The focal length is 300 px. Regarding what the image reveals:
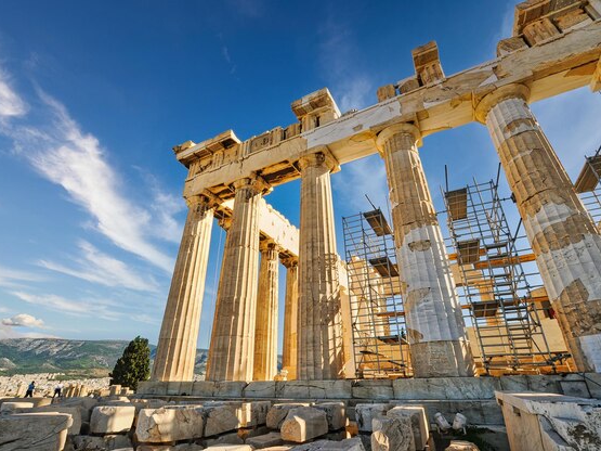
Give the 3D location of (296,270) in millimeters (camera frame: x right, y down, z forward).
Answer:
(-336, 3105, 21000)

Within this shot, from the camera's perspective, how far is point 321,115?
1449cm

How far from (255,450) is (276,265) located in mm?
15402

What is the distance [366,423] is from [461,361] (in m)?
4.46

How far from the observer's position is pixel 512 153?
9381mm

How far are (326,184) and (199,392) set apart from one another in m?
9.24

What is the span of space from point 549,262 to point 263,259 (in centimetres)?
1435

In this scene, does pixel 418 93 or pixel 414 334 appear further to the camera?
pixel 418 93

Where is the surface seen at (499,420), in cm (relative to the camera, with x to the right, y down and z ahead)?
(397, 388, 607)

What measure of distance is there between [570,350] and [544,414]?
666cm

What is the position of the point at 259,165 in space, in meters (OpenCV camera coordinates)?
(-2.02, -2.93, 14.66)

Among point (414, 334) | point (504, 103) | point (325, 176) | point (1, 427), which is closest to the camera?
point (1, 427)

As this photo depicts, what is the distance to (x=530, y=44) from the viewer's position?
11204mm

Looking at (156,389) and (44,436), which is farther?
(156,389)

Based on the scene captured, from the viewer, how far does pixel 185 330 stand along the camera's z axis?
511 inches

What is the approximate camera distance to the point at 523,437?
3.21 metres

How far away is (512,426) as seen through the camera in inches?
152

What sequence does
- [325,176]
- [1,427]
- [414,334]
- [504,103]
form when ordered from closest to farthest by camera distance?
[1,427]
[414,334]
[504,103]
[325,176]

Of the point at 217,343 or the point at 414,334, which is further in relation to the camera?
the point at 217,343

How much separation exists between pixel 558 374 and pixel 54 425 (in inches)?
360

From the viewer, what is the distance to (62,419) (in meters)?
3.57

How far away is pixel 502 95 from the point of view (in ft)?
34.8

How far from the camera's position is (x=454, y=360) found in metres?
7.78
